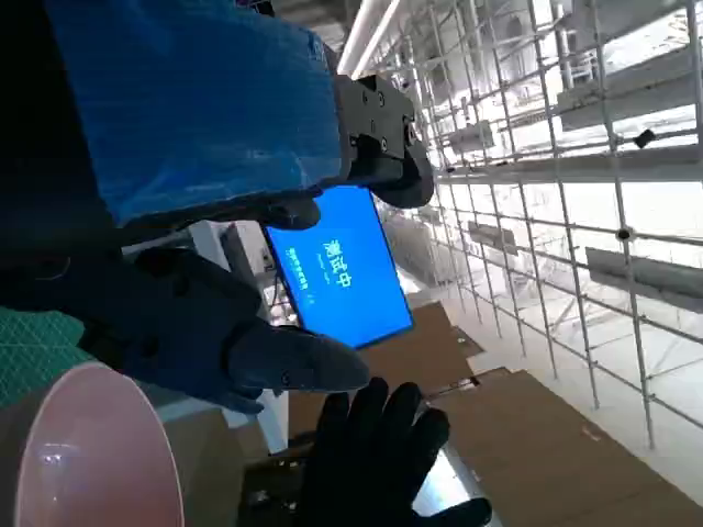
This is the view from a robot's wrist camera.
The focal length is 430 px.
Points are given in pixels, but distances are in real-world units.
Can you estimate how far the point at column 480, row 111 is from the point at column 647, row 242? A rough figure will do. A string stretched from the point at column 647, row 242 to the point at column 480, row 111 would measure 2.2 m.
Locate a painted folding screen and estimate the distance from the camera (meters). I can't answer that: there isn't a painted folding screen in the photo.
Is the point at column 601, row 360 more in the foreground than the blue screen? No
